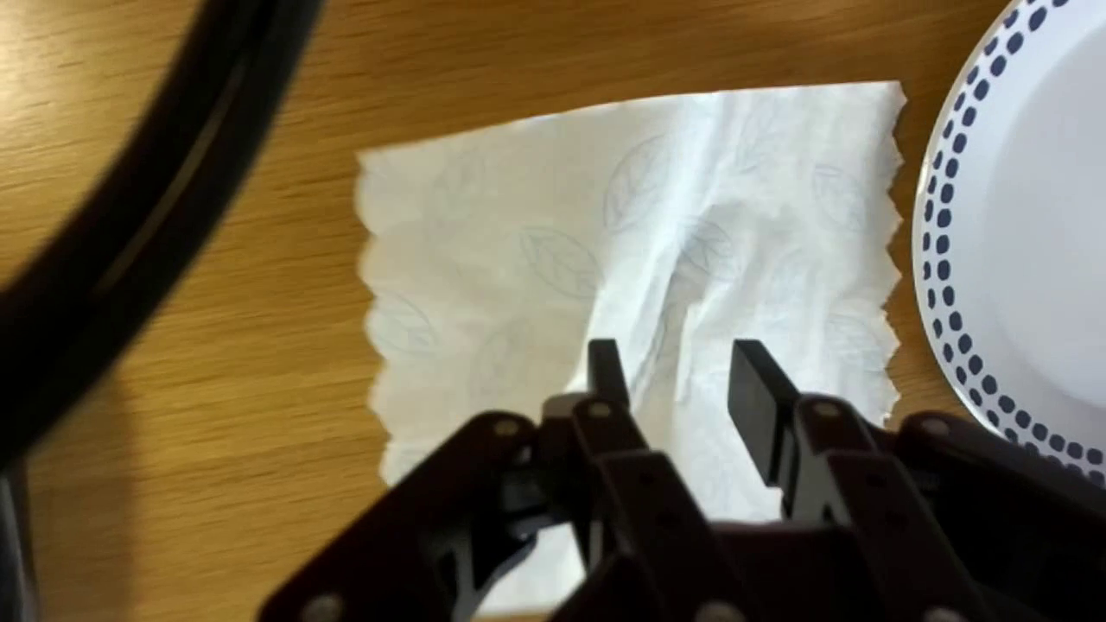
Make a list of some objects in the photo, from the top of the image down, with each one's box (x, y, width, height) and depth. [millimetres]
white plate: [912, 0, 194, 486], 289 mm
white paper towel: [357, 83, 548, 529], 278 mm

